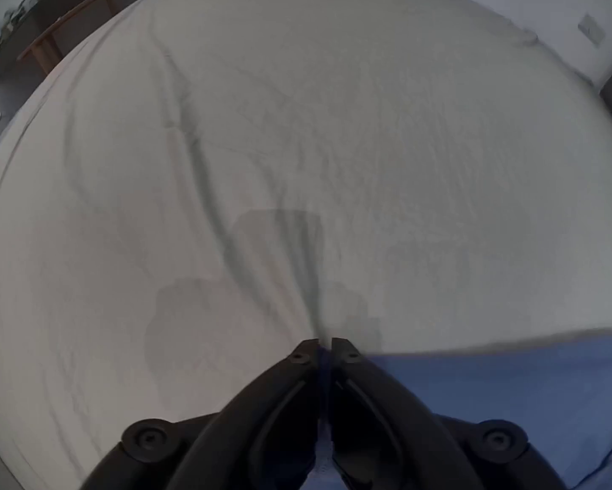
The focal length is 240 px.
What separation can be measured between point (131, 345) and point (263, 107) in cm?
20.0

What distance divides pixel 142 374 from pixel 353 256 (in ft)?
0.495

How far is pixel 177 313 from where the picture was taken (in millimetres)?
125

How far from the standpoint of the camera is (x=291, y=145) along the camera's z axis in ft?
0.549

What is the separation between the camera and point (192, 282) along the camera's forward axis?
0.132m

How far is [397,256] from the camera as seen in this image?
0.149 metres

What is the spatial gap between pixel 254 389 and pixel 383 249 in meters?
0.113

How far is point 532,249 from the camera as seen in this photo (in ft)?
0.536

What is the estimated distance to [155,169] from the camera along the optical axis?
15.2 centimetres

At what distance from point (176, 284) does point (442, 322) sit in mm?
169

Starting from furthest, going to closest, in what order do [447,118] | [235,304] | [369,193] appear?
1. [447,118]
2. [369,193]
3. [235,304]

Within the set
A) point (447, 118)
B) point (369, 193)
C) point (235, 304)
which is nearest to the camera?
point (235, 304)

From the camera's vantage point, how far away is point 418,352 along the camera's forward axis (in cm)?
13.1

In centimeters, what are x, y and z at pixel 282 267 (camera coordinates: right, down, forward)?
(-1.4, 1.3, 14.0)

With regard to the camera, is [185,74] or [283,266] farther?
[185,74]

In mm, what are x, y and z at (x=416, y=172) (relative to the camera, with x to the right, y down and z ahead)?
(87, -57, 172)

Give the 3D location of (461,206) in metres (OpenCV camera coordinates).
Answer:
(0.125, -0.031, 0.167)

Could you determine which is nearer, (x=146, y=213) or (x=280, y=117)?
(x=146, y=213)

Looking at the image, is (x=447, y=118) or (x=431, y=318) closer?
(x=431, y=318)

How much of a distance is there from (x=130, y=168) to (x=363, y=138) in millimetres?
187

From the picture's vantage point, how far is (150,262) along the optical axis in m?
0.132

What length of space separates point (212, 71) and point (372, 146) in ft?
0.585

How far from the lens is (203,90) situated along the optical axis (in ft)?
0.594
